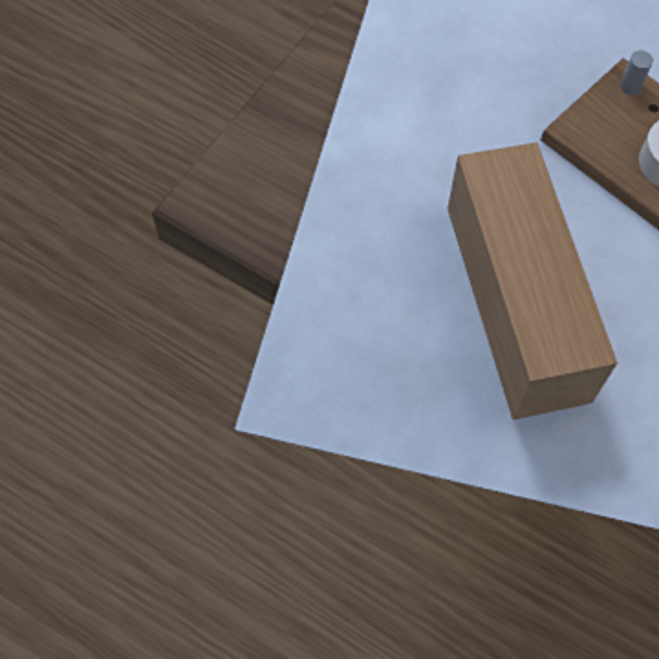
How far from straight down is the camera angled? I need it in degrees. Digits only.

26

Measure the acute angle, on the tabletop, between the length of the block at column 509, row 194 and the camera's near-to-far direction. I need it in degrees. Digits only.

13

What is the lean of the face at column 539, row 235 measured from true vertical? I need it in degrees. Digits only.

90

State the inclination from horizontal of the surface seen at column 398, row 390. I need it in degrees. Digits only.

0

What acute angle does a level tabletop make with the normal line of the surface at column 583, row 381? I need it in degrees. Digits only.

0

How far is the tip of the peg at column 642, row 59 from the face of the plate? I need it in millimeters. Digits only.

22

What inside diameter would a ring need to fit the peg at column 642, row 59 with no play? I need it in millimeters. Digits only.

12

